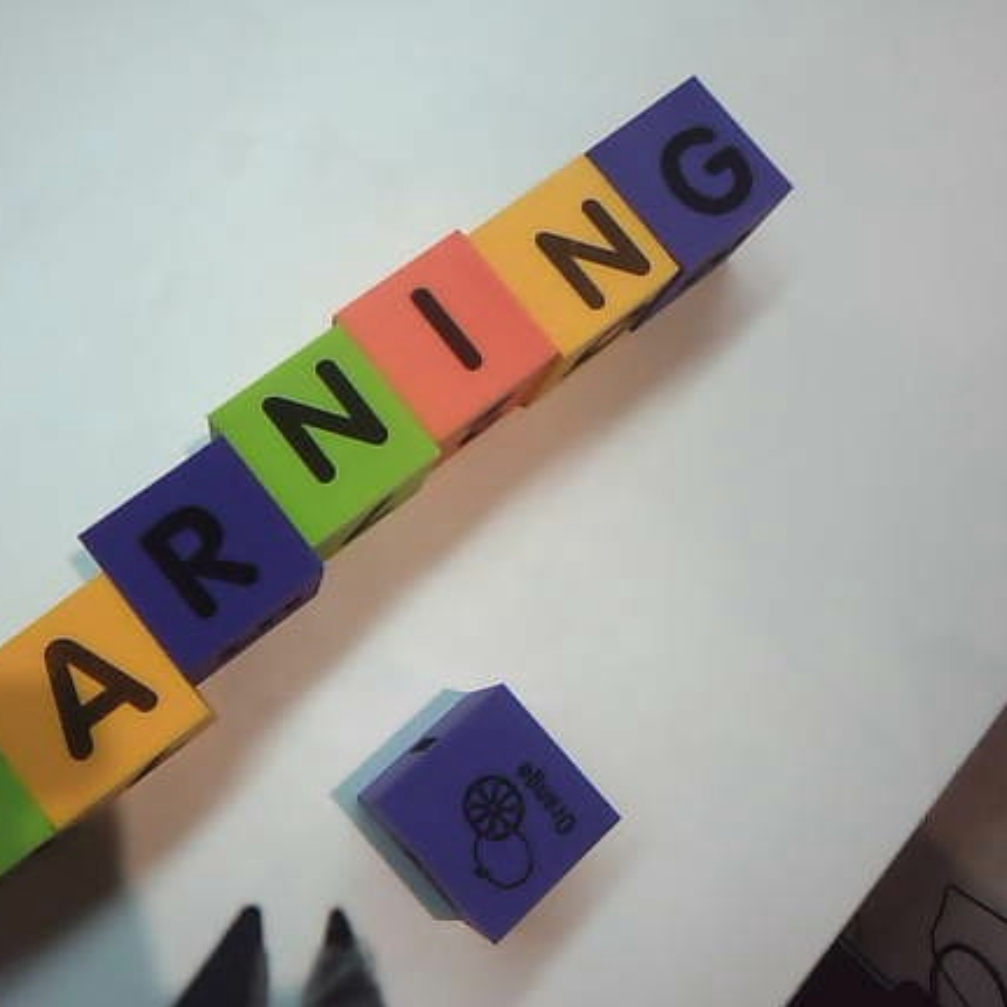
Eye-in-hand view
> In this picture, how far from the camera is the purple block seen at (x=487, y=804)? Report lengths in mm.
The camera is 297 mm from the purple block seen at (x=487, y=804).
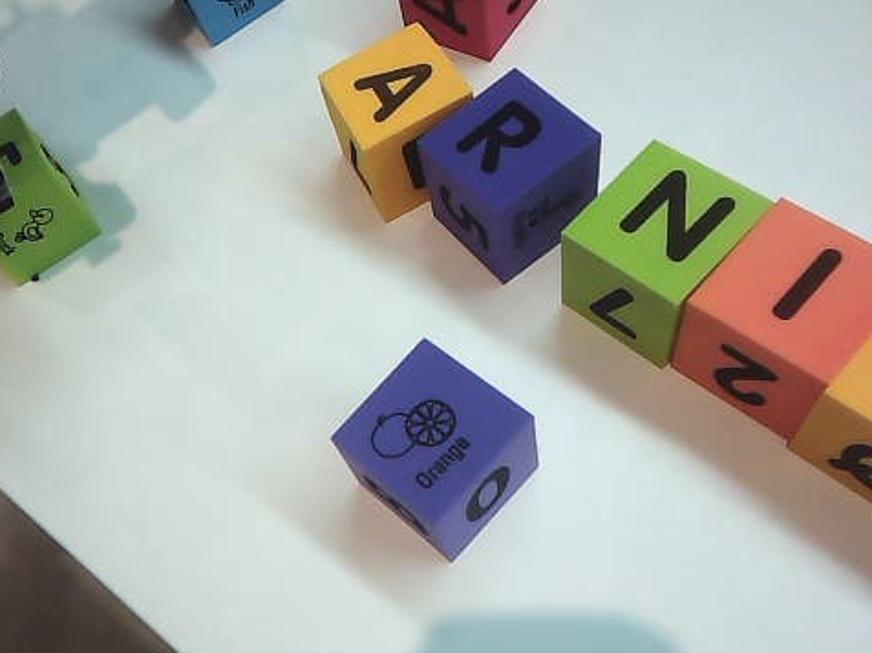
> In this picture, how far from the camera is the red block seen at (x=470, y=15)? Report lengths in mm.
The camera is 391 mm from the red block seen at (x=470, y=15).
